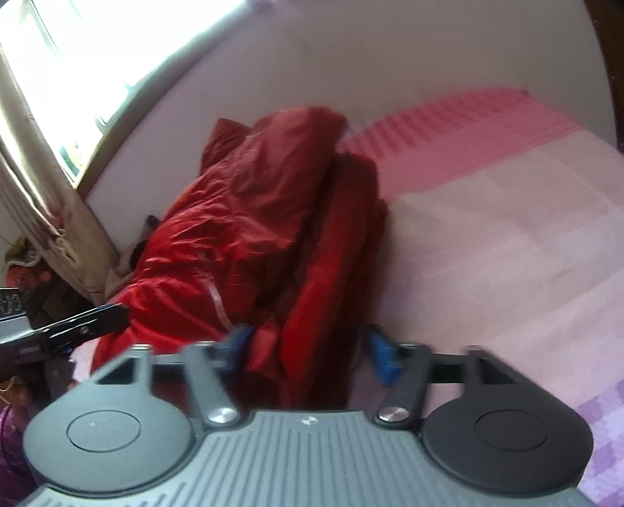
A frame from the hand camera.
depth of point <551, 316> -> 0.133 meters
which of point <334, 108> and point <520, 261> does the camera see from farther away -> point <334, 108>
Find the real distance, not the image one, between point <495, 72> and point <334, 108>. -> 0.320 meters
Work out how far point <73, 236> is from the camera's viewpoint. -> 0.925 meters
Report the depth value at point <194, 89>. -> 0.556 meters
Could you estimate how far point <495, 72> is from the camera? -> 0.357 meters
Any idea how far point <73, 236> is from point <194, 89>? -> 0.837 meters
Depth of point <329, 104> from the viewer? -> 0.511 meters
